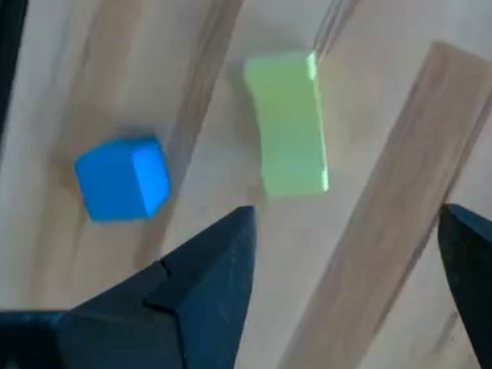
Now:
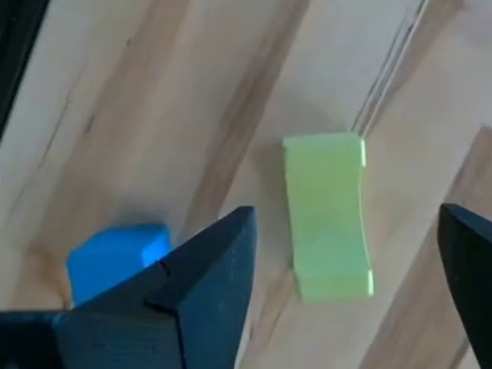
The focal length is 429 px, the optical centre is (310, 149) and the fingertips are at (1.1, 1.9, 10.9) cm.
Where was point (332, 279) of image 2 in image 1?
[292, 178]
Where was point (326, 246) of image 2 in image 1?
[288, 151]
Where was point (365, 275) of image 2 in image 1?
[321, 173]
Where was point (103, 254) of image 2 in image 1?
[107, 164]
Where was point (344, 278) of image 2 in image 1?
[303, 177]
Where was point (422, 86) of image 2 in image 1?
[377, 4]
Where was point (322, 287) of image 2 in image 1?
[284, 185]
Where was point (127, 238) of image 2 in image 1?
[125, 150]
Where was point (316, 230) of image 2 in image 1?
[281, 140]
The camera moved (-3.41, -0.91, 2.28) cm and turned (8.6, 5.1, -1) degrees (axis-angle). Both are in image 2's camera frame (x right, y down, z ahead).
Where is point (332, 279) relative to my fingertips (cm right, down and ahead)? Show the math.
Match in image 1: (292, 178)
Lens distortion: small
Corrected for the turn = (292, 178) rotated by (-8.6, -5.1, 1) degrees = (252, 244)
Shift in x = 252 − 332 = -80 px
Pixels from centre = 252 − 310 = -58 px
Depth = (focal length × move right − pixels from centre × move ahead) ÷ shift = (429 × (-3.41) − (-58) × 2.28) ÷ (-80) = (-1462.89 − (-132.24)) ÷ (-80) = -1330.65 ÷ (-80) = 16.6 cm
Right of the camera = (x − centre x) × depth ÷ focal length = (332 − 310) × 16.6 ÷ 429 = 0.9 cm
Down from the camera = (y − centre y) × depth ÷ focal length = (279 − 149) × 16.6 ÷ 429 = 5.0 cm
Offset = (right, down, depth) − fingertips = (0.9, 5.0, 16.6) − (1.1, 1.9, 10.9) = (-0.2, 3.1, 5.7) cm
Between the fingers? no
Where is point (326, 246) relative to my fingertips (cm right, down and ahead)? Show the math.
Match in image 1: (288, 151)
Lens distortion: small
Corrected for the turn = (288, 151) rotated by (-8.6, -5.1, 1) degrees = (248, 216)
Shift in x = 248 − 326 = -78 px
Pixels from centre = 248 − 310 = -62 px
Depth = (focal length × move right − pixels from centre × move ahead) ÷ shift = (429 × (-3.41) − (-62) × 2.28) ÷ (-78) = (-1462.89 − (-141.36)) ÷ (-78) = -1321.53 ÷ (-78) = 16.9 cm
Right of the camera = (x − centre x) × depth ÷ focal length = (326 − 310) × 16.9 ÷ 429 = 0.6 cm
Down from the camera = (y − centre y) × depth ÷ focal length = (246 − 149) × 16.9 ÷ 429 = 3.8 cm
Offset = (right, down, depth) − fingertips = (0.6, 3.8, 16.9) − (1.1, 1.9, 10.9) = (-0.5, 1.9, 6.0) cm
Between the fingers? no
